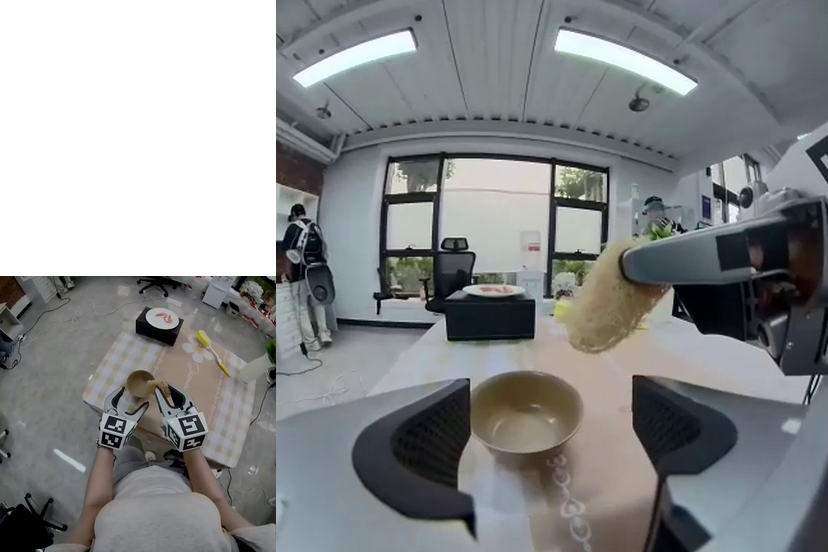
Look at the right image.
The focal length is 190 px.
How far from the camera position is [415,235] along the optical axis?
8.456 ft

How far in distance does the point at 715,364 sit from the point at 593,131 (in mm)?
3332

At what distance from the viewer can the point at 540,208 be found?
9.604 feet

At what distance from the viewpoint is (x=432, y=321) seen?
2.448 m

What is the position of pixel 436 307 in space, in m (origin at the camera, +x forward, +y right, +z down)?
(1.841, -1.227, 0.324)

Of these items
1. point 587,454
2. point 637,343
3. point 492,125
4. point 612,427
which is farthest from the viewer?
point 492,125

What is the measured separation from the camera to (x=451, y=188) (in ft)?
8.665

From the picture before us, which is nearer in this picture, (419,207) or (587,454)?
(587,454)

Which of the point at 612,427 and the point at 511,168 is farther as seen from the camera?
the point at 511,168

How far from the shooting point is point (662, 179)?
10.084 feet

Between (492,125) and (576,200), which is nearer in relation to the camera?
(492,125)

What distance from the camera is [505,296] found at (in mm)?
432

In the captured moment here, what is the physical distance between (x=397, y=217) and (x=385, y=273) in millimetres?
890

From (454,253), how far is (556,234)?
1.549 meters

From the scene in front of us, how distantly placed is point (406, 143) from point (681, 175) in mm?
4622

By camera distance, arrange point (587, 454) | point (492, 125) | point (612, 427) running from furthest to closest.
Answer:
1. point (492, 125)
2. point (612, 427)
3. point (587, 454)

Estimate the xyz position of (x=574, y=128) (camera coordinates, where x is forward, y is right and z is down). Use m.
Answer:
(2.504, 0.332, -2.240)

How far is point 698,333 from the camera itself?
1.567ft

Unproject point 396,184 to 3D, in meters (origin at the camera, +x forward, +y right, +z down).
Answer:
(2.414, -2.458, -1.478)

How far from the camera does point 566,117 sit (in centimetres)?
224.8

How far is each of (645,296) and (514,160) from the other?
3.320 m

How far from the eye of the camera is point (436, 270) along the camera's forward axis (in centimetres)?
225.6

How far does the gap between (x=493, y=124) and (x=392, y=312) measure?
121.15 inches
